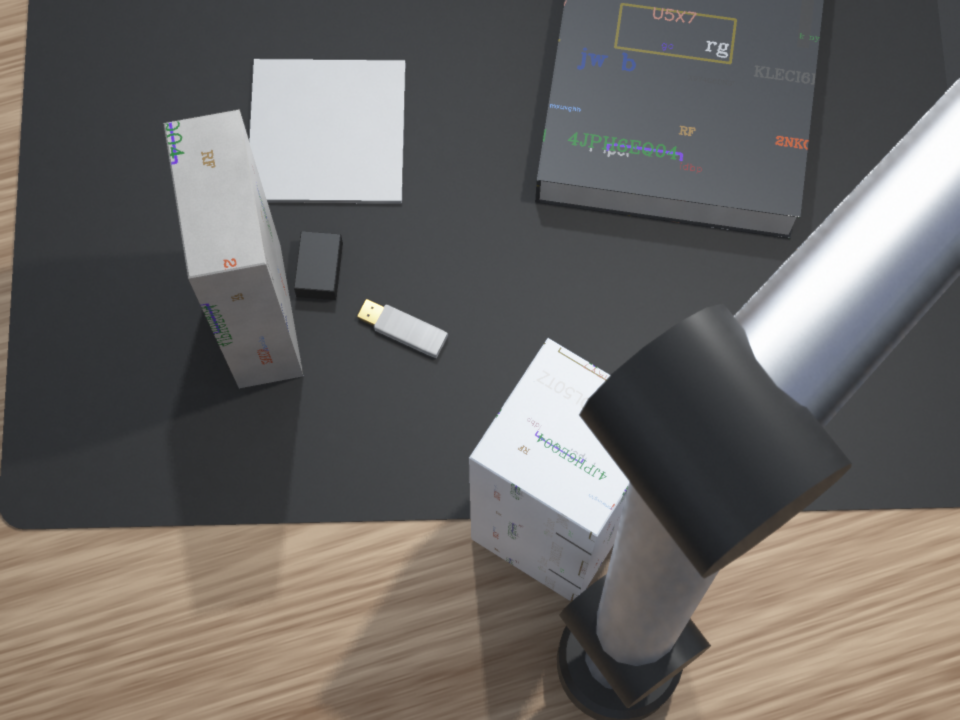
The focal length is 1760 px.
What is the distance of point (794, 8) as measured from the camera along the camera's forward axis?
1069 mm

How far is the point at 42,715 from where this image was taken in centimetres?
97.9

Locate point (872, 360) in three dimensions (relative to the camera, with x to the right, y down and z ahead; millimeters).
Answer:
(111, 0, 495)

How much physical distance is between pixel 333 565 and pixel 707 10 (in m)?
0.403

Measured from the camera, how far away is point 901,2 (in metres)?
1.109

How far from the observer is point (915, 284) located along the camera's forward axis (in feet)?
1.637

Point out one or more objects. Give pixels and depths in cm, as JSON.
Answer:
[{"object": "plug", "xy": [404, 328], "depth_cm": 103.7}, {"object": "tile", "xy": [328, 130], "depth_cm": 107.8}]

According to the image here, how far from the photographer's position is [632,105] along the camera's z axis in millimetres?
1050

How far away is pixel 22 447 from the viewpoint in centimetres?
102.3

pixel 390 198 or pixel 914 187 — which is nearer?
pixel 914 187

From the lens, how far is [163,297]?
105.1 cm

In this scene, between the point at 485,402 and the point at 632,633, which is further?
the point at 485,402

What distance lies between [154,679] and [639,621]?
1.238ft

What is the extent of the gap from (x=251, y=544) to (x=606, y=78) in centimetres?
34.7

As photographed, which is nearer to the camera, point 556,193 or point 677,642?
point 677,642

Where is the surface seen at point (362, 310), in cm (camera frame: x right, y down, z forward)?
(-7.0, -2.9, 104.2)

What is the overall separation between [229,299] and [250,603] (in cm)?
20.0

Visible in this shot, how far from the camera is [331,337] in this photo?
104.3cm
